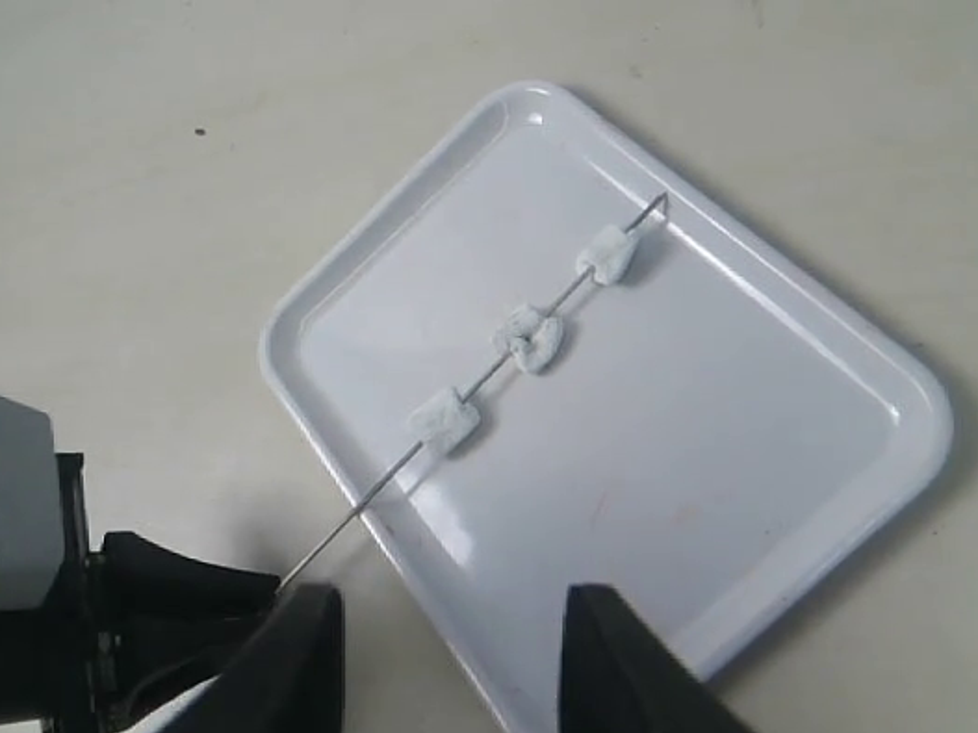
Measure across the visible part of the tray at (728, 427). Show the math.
Physical size ≈ 19.4 cm
Edge pixels: (397, 566), (762, 242)
Apparent size = sqrt((762 - 397)^2 + (566 - 242)^2) = 488 px
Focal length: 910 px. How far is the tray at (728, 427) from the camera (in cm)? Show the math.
Depth = focal length * physical size / apparent size = 910 * 19.4 / 488 = 36.2 cm
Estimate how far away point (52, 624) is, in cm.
28.3
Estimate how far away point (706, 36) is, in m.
0.411
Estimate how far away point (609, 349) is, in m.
0.377
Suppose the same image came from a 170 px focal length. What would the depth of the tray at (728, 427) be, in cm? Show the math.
Depth = focal length * physical size / apparent size = 170 * 19.4 / 488 = 6.8 cm
